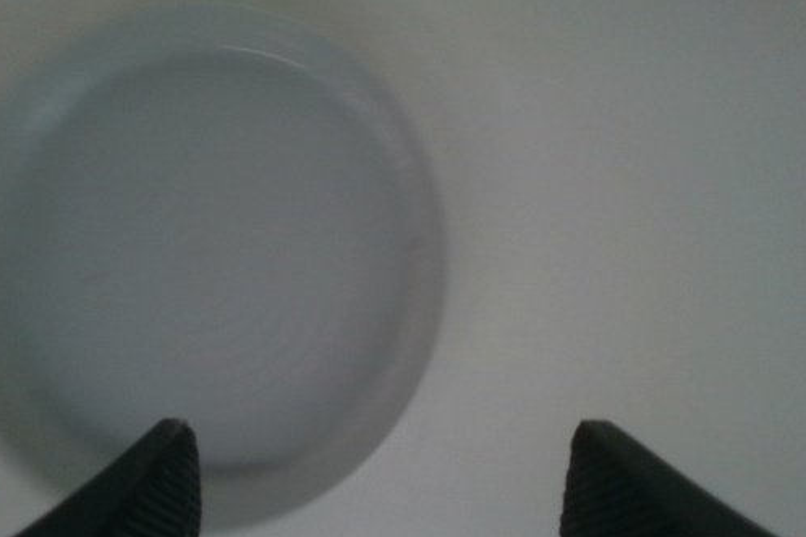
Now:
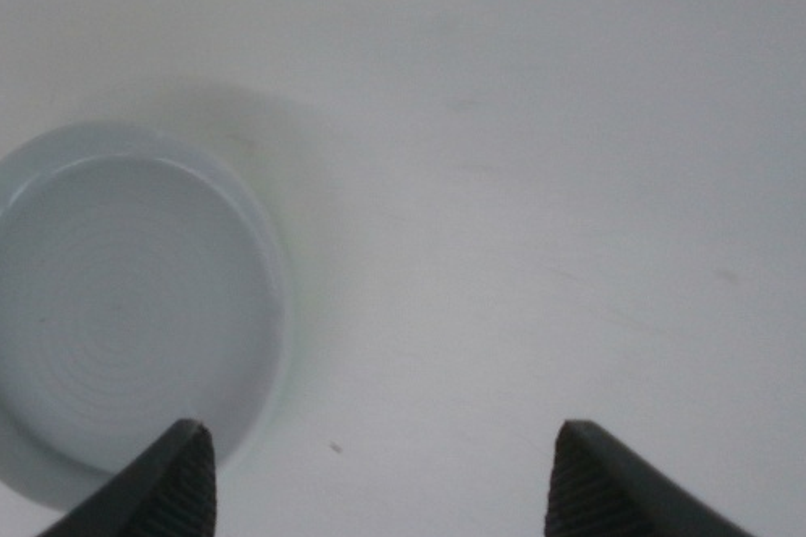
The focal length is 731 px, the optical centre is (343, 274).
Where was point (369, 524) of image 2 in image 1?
out of view
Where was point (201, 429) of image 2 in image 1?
on the gripper
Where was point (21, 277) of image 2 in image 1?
out of view
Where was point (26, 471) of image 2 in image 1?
out of view
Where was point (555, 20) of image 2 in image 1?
out of view
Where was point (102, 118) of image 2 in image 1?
out of view
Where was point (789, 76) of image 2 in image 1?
out of view
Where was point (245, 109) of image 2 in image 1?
out of view
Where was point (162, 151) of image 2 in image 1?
out of view
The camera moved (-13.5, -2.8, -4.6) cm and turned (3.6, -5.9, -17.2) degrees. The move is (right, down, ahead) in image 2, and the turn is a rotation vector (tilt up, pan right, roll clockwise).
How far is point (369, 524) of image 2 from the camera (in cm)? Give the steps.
Match in image 1: out of view, so can't triangulate
Estimated depth ≈ 34.8 cm
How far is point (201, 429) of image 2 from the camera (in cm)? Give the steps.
Match in image 1: it moves with the camera, so can't triangulate
Estimated depth ≈ 11.3 cm
